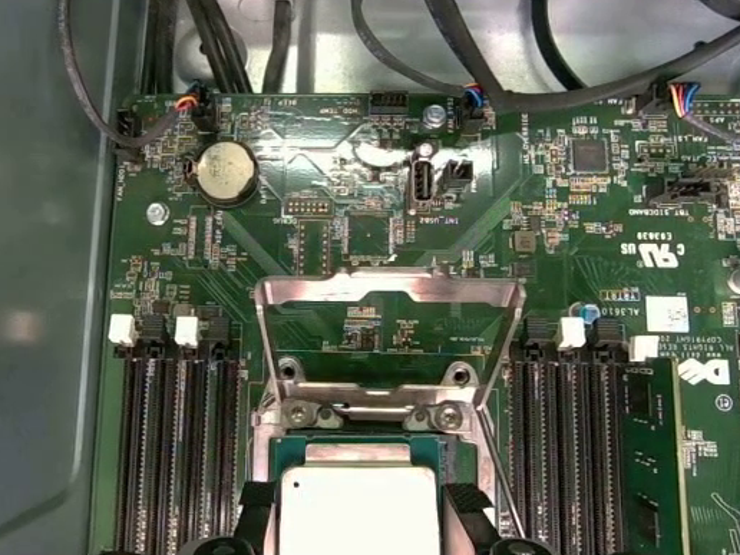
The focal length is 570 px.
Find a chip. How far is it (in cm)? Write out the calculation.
Location: (590, 151)
Edge pixels: (571, 156), (607, 156)
Apparent size = 607 − 571 = 36 px
Real size ≈ 1.2 cm
Depth = focal length × real size / apparent size = 570 × 1.2 / 36 = 19.0 cm
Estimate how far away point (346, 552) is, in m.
0.140
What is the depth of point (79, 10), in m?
0.174
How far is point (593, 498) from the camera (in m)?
0.171
